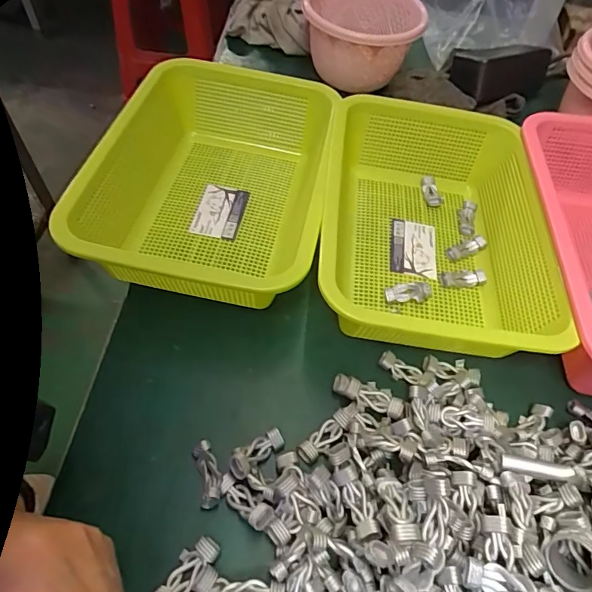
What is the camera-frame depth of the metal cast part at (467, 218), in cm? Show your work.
Edge pixels: (468, 199), (465, 237)
Physical span parallel to the image plane ≈ 3.9 cm
Apparent span = √((468 − 465)² + (237 − 199)²) = 38 px
Focal length ≈ 460 px
Distance = focal length × physical span / apparent span = 460 × 3.9 / 38 = 47.2 cm
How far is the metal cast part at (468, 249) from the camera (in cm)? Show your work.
Edge pixels: (446, 257), (486, 241)
Physical span parallel to the image plane ≈ 4.2 cm
Apparent span = √((486 − 446)² + (257 − 241)²) = 43 px
Distance = focal length × physical span / apparent span = 460 × 4.2 / 43 = 44.9 cm
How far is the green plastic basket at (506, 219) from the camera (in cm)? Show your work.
Edge pixels: (448, 108), (448, 351)
Physical span parallel to the image plane ≈ 21.9 cm
Apparent span = 351 − 108 = 243 px
Distance = focal length × physical span / apparent span = 460 × 21.9 / 243 = 41.5 cm
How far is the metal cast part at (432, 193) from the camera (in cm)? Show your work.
Edge pixels: (423, 176), (436, 207)
Physical span parallel to the image plane ≈ 3.6 cm
Apparent span = √((436 − 423)² + (207 − 176)²) = 34 px
Distance = focal length × physical span / apparent span = 460 × 3.6 / 34 = 48.7 cm
